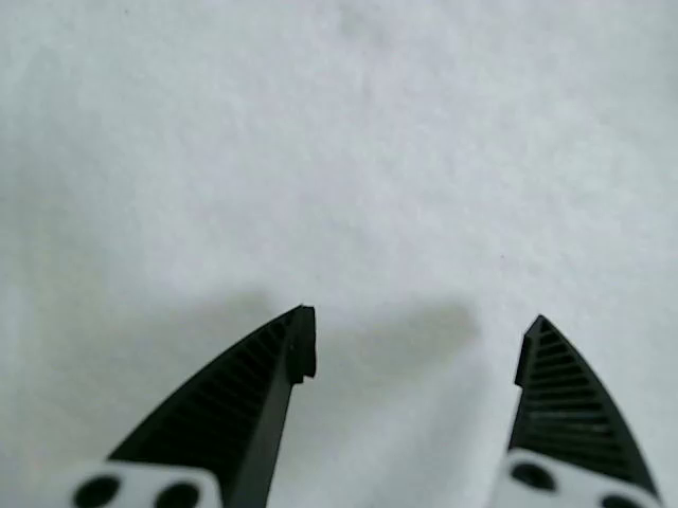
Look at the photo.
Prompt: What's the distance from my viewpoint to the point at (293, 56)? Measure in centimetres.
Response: 14.9

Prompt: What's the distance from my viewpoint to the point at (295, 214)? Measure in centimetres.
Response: 14.3

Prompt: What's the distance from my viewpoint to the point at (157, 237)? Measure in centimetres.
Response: 14.6

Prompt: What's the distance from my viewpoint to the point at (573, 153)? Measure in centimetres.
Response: 14.2

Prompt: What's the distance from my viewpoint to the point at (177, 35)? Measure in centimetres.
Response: 15.2

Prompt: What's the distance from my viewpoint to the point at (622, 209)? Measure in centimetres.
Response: 14.0

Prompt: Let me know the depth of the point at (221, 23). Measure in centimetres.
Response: 15.2

